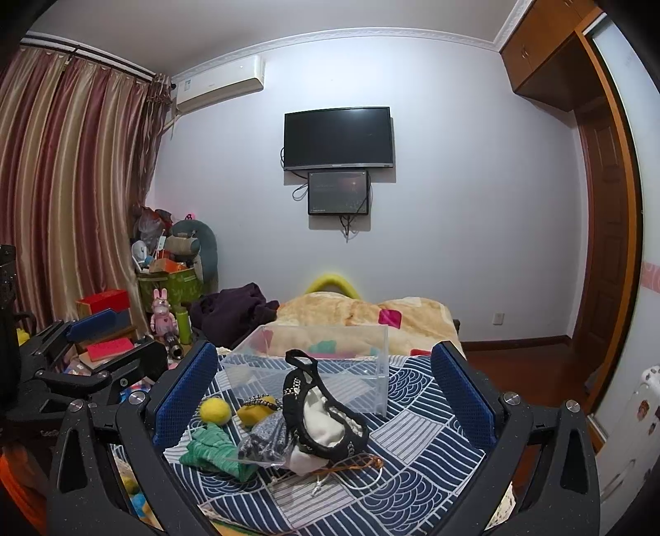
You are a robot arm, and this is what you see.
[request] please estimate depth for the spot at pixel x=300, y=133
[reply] 152.9cm
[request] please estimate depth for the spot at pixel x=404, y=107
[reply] 142.0cm
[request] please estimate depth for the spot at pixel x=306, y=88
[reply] 151.2cm
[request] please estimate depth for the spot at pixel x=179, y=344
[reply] 95.7cm
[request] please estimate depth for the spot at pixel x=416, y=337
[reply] 77.7cm
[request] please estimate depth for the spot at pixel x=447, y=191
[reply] 148.4cm
